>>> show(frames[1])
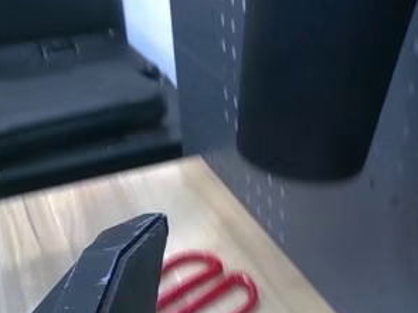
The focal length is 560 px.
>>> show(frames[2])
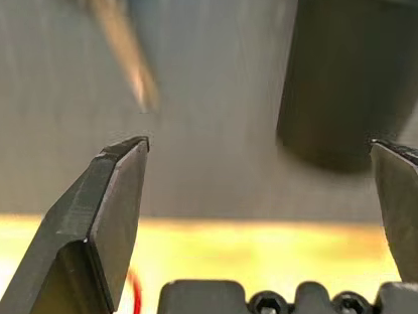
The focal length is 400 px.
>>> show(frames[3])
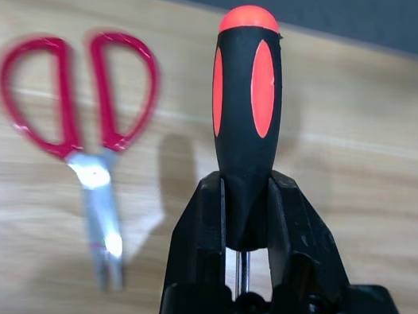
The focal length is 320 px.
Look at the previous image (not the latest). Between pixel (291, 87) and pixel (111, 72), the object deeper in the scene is pixel (111, 72).
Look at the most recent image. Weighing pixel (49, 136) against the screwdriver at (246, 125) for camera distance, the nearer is the screwdriver at (246, 125).
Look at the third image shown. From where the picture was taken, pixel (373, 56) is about 27 centimetres away.
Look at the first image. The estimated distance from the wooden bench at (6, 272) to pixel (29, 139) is 45 centimetres.
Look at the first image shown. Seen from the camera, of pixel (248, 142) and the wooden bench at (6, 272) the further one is the wooden bench at (6, 272).
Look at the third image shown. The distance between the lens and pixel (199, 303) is 6 centimetres.
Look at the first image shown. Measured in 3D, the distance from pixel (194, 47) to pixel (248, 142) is 39 centimetres.
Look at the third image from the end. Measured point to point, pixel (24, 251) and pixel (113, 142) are 46 centimetres apart.
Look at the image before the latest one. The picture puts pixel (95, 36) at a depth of 25 centimetres.
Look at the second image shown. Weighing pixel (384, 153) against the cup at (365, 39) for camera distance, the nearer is pixel (384, 153).
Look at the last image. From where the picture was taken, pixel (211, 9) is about 25 centimetres away.
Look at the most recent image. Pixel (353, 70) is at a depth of 26 centimetres.
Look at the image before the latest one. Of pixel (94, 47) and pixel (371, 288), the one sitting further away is pixel (371, 288).
